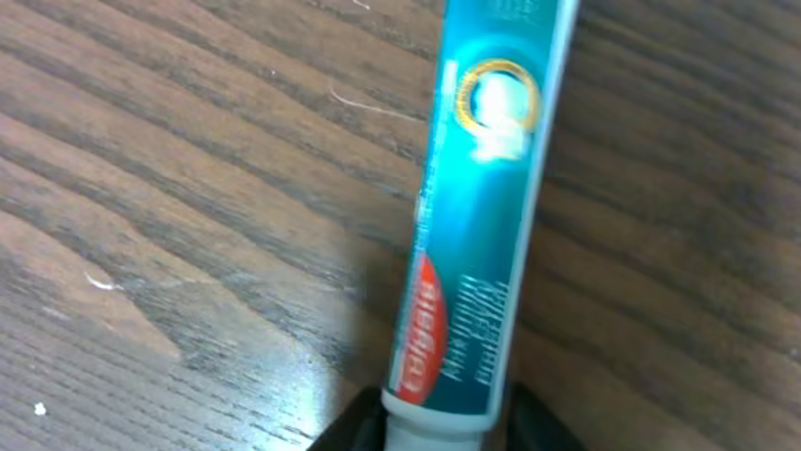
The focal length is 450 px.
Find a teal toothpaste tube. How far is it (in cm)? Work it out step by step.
Location: (508, 35)
Opposite edges: (415, 236), (525, 258)
Apparent size = √((525 - 415)² + (258 - 236)²) = 112 px
True size ≈ 1.9 cm
Depth = focal length · true size / apparent size = 450 · 1.9 / 112 = 7.6 cm
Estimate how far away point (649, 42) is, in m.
0.097
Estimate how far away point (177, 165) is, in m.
0.101
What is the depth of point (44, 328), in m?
0.102
